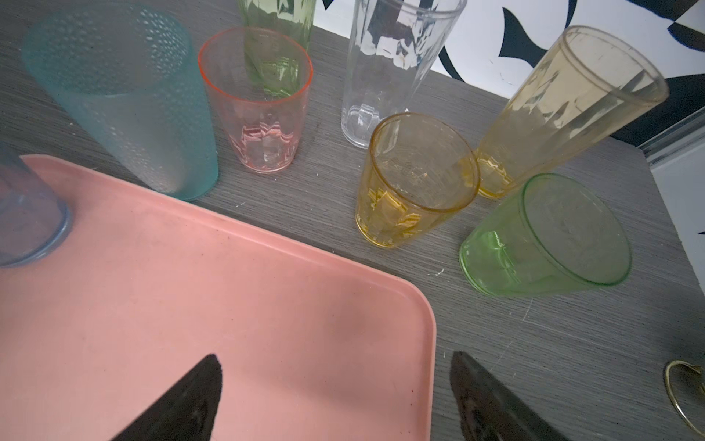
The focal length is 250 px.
Q1. How far is the short green tumbler at [508, 258] in front of your fingers, counting only the direction they point?
A1. 96mm.

Q2. From the camera's perspective on the wrist, up or down to point at the frosted teal tumbler at [108, 56]?
A2. Up.

Q3. Quick one: depth of the salmon-pink rectangular tray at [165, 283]?
A3. 193mm.

Q4. What direction, left or right, puts the gripper in line with the short green tumbler at [508, 258]?
A4. Right.

